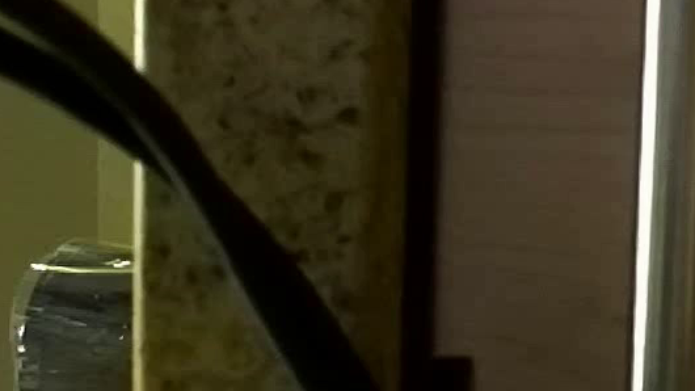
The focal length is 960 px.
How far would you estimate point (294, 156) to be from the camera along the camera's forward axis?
0.540ft

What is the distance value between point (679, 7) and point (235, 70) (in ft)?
0.240

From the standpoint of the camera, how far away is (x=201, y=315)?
168mm

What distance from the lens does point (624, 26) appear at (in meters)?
0.182

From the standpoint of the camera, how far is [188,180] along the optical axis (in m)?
0.158

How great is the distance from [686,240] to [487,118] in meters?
0.051

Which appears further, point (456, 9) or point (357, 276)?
point (456, 9)

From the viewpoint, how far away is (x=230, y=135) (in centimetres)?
16.7

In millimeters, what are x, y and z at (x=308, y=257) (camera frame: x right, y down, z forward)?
(-6, 10, 164)

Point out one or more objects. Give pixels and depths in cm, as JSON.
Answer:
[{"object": "long metal bar handle", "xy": [665, 218], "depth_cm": 15.0}]

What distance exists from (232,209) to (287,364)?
26mm

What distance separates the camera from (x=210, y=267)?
16.7 cm

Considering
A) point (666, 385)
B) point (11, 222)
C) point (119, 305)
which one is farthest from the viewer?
point (11, 222)

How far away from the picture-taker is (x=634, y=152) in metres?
0.180

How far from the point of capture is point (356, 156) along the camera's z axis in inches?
6.39

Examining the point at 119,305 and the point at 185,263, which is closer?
the point at 185,263

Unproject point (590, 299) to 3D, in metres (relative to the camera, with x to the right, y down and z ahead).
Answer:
(0.047, 0.020, 0.181)

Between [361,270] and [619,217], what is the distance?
53 mm
